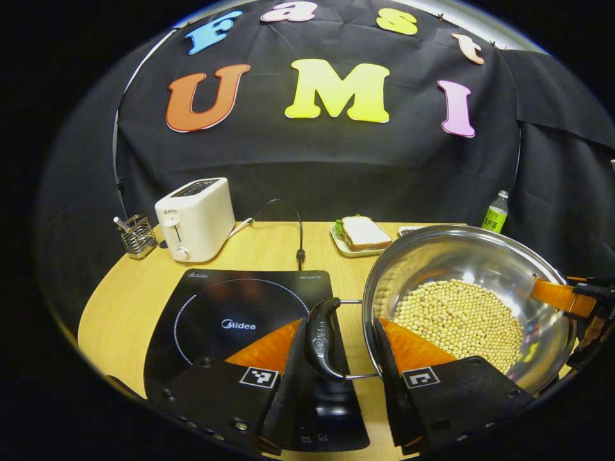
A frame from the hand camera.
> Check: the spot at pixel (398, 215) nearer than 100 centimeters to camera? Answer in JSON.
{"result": true}
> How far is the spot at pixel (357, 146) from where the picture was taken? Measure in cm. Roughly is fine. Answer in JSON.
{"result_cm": 60}
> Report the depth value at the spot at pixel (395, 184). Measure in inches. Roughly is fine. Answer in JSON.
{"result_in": 26}
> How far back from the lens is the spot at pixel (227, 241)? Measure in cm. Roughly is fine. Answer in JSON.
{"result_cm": 54}
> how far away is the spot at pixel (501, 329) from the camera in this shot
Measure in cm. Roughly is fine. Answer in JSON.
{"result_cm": 13}
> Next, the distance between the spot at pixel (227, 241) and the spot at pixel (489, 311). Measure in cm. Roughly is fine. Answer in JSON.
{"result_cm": 59}
